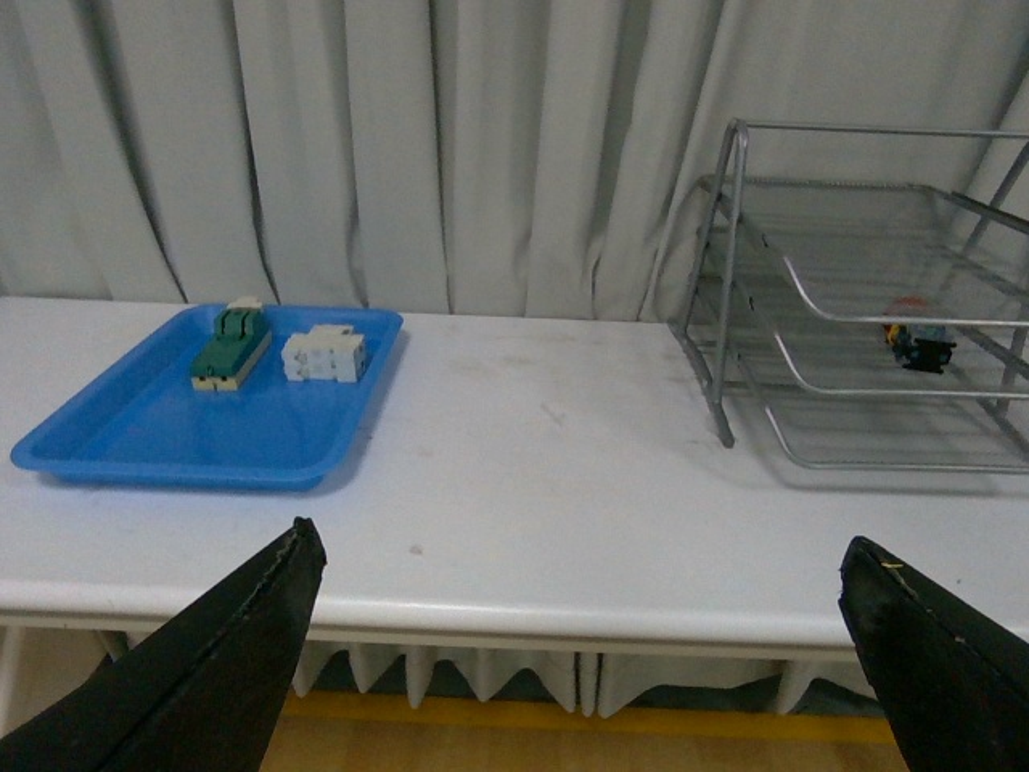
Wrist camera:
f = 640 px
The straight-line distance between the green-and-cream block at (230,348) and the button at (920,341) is 28 inches.
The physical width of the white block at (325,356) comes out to 3 inches.
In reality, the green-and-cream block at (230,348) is 2 inches wide.
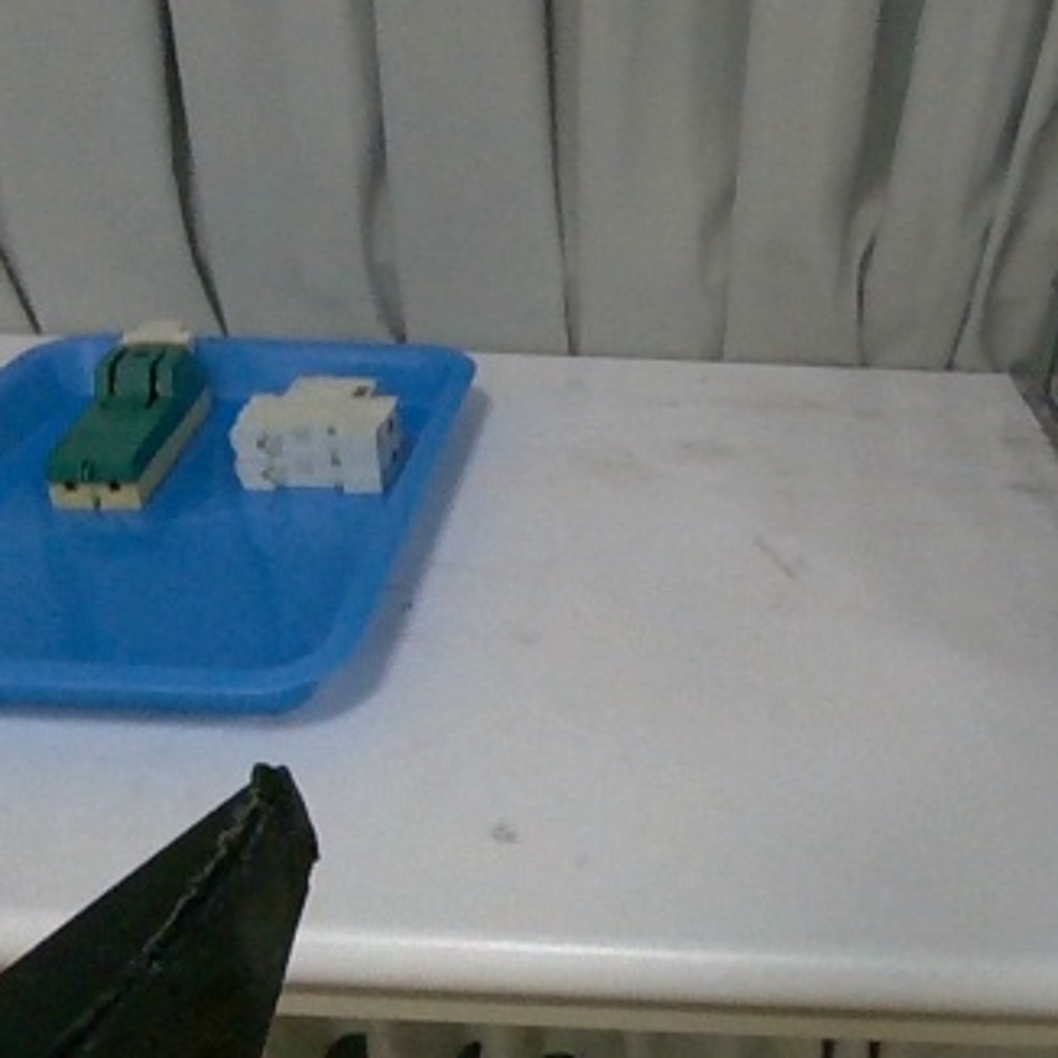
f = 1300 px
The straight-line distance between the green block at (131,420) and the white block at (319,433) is 4 inches.
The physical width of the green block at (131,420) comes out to 2 inches.
